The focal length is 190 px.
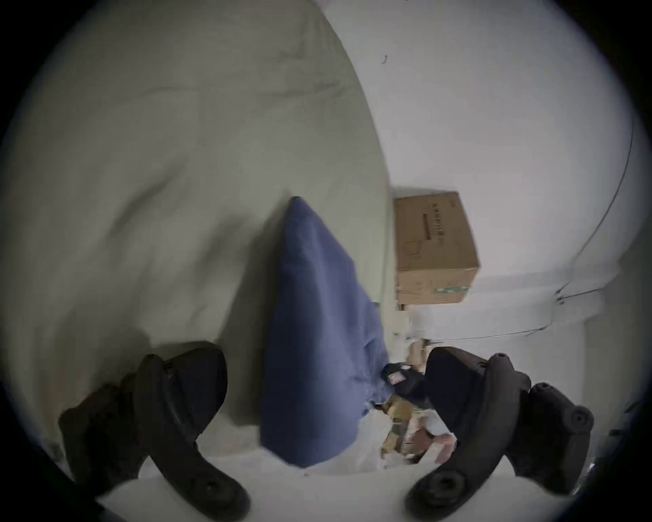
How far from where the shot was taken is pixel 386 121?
0.83 metres

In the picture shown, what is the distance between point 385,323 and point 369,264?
11.55 inches

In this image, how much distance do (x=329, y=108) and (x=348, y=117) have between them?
114 millimetres

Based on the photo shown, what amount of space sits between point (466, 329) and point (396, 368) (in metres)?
3.10

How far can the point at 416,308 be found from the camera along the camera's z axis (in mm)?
1510

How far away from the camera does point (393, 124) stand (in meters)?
0.84

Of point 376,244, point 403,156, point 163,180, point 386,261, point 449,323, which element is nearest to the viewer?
point 163,180

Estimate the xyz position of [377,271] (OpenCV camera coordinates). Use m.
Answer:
(0.122, 0.022, 0.449)

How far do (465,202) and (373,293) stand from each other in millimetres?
1286

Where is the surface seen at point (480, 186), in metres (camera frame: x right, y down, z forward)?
(1.060, -0.520, 0.984)

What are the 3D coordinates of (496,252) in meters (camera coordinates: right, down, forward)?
(1.714, -0.094, 1.456)

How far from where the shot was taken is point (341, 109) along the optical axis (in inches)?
10.72

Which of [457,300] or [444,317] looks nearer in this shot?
[457,300]

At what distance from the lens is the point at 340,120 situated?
26.6 cm

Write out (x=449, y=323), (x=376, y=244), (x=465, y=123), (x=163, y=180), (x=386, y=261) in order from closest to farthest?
(x=163, y=180) → (x=376, y=244) → (x=386, y=261) → (x=465, y=123) → (x=449, y=323)

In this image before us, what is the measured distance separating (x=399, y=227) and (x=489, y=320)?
2487mm

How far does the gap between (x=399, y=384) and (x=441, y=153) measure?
3.953 feet

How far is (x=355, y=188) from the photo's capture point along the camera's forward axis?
31.0 centimetres

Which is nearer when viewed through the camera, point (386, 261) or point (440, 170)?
point (386, 261)

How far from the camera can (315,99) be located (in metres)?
0.18

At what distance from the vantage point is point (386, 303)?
1.962 feet

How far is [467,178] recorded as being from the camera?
0.98 metres

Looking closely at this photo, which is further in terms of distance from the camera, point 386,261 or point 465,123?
point 465,123
